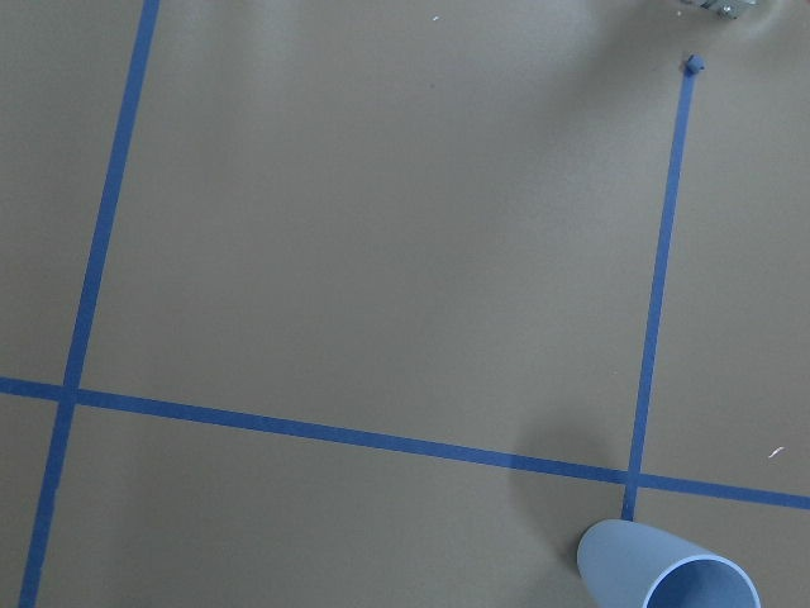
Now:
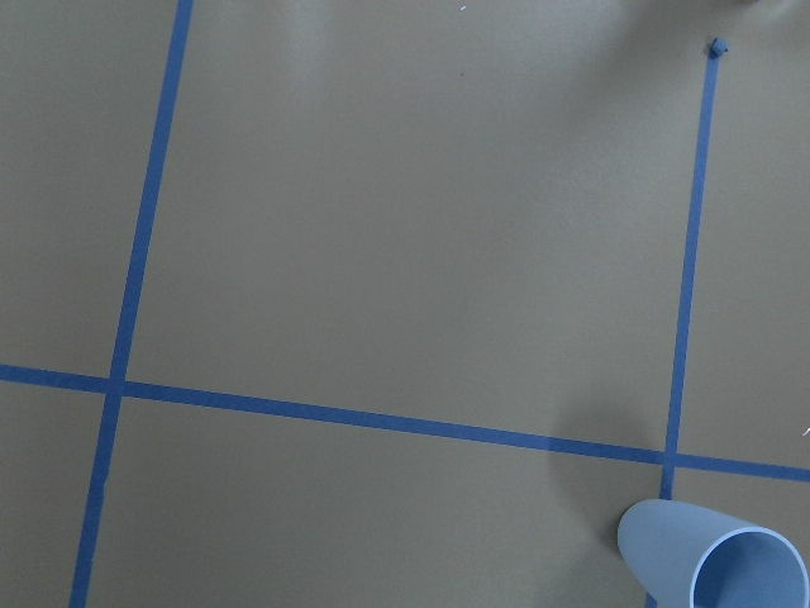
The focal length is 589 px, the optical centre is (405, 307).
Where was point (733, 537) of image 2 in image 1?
[687, 564]
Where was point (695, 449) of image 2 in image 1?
[659, 469]
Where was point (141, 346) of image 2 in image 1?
[95, 354]
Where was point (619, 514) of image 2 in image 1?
[579, 534]
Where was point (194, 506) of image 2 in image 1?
[146, 517]
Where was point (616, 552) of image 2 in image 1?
[576, 572]
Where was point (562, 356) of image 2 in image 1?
[526, 373]
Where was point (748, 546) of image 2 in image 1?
[704, 574]
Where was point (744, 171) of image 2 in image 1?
[717, 190]
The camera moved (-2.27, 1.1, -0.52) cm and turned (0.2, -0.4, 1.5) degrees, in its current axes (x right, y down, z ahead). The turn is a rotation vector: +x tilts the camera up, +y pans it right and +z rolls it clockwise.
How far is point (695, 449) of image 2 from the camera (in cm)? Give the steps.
In image 1: (659, 469)
Lens distortion: small
Without the rotation = (659, 469) rotated by (-0.2, 0.4, -1.5) degrees = (668, 465)
Shift in x = 668 − 695 = -27 px
Pixels from centre = 668 − 405 = 263 px
Depth = (focal length × move right − pixels from centre × move ahead) / shift = (589 × (-2.27) − 263 × (-0.52)) / (-27) = (-1337.03 − (-136.76)) / (-27) = -1200.27 / (-27) = 44.5 cm
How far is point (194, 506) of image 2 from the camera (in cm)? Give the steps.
In image 1: (146, 517)
Lens distortion: small
Without the rotation = (146, 517) rotated by (-0.2, 0.4, -1.5) degrees = (156, 525)
Shift in x = 156 − 194 = -38 px
Pixels from centre = 156 − 405 = -249 px
Depth = (focal length × move right − pixels from centre × move ahead) / shift = (589 × (-2.27) − (-249) × (-0.52)) / (-38) = (-1337.03 − 129.48) / (-38) = -1466.51 / (-38) = 38.6 cm
